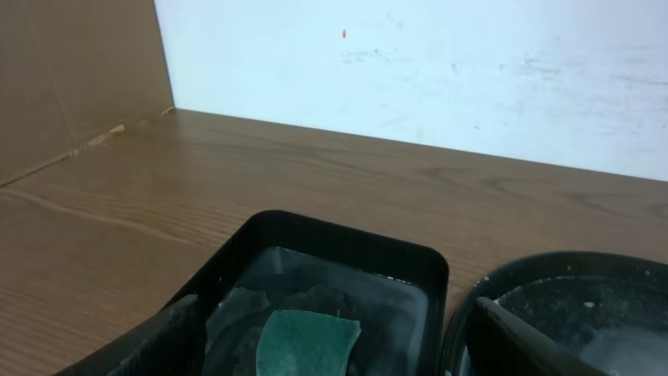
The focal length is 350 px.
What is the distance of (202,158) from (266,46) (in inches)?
8.38

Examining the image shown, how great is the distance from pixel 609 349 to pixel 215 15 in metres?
0.66

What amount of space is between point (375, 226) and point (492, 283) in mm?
138

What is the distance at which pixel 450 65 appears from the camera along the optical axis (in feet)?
1.71

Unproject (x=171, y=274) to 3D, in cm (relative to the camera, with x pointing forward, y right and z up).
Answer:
(33.2, -15.3, -8.1)

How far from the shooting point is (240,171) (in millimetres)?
505

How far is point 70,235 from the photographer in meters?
0.38

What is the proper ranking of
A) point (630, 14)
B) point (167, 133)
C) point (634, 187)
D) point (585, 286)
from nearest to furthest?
point (585, 286)
point (630, 14)
point (634, 187)
point (167, 133)

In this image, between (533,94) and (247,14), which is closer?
(533,94)

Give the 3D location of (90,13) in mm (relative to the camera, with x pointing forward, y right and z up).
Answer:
(516, -355, 254)

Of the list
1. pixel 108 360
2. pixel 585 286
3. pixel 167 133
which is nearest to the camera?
pixel 108 360

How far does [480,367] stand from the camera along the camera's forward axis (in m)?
0.09

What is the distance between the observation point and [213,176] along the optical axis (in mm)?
491

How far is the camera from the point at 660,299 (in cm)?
31.2

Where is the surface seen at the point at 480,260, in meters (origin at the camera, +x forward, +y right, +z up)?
(0.360, 0.151, -0.075)

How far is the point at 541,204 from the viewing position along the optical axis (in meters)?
0.45

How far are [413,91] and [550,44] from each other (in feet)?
0.63

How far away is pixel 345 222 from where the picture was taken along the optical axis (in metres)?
0.41

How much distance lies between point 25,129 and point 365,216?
0.46 metres

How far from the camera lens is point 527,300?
0.31 meters

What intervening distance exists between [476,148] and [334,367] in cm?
45.0

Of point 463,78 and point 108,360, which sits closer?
point 108,360

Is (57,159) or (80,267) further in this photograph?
(57,159)
